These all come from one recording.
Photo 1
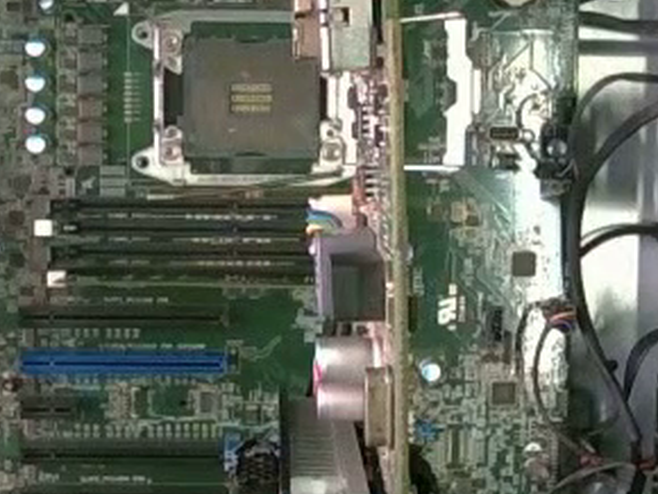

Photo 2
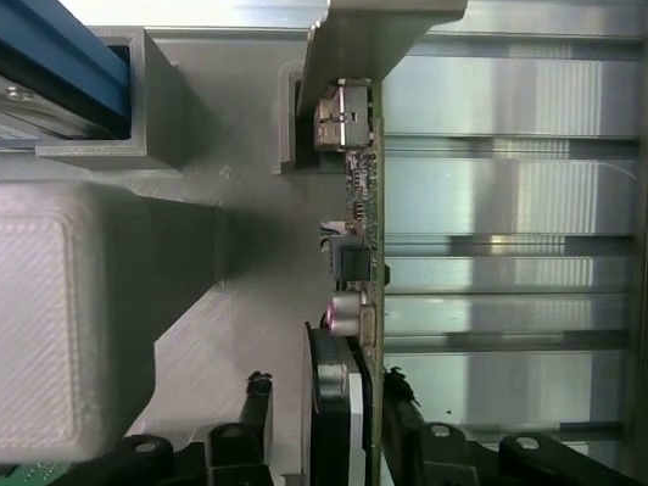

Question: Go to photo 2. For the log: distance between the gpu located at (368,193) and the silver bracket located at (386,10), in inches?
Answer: 2.0in

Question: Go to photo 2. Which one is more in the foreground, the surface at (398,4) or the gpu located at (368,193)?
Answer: the surface at (398,4)

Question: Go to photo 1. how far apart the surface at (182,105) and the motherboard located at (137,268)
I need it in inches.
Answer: 2.9in

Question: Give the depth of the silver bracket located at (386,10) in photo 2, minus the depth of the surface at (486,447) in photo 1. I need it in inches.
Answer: -13.5in

